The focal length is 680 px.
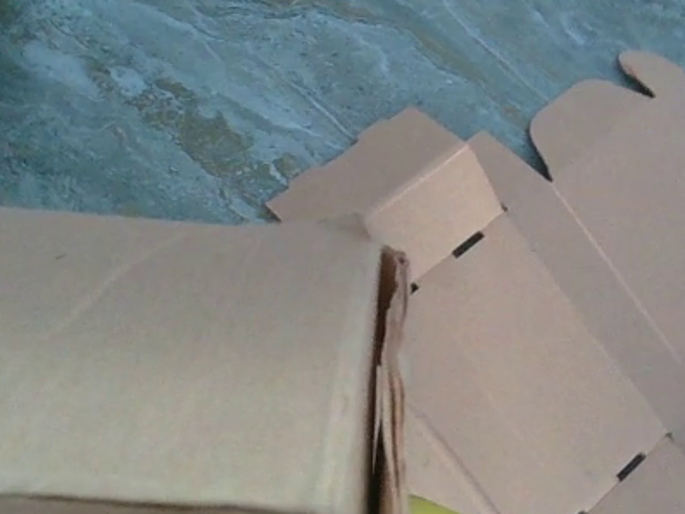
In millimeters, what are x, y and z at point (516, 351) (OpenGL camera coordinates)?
(89, -48, -341)

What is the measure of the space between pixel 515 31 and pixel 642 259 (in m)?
0.154

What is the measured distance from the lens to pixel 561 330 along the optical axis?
1.145 feet

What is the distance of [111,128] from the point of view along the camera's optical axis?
0.323 m

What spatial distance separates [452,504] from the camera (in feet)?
1.065

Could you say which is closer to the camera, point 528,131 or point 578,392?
point 578,392

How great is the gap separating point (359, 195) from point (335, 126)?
1.89 inches

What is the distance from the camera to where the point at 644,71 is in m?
0.420

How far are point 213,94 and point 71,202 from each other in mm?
88

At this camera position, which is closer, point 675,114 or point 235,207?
point 235,207

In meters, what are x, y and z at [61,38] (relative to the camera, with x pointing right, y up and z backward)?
(-0.134, 0.104, -0.325)

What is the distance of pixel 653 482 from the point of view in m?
0.343

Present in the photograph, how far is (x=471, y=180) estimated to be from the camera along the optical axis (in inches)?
13.42

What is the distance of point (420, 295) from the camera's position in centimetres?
33.4

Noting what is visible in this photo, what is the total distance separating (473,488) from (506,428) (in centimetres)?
3.4

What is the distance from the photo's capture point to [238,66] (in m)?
0.349

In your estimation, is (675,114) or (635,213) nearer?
(635,213)

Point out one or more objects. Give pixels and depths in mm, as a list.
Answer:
- flat cardboard blank [575,297]: 357 mm
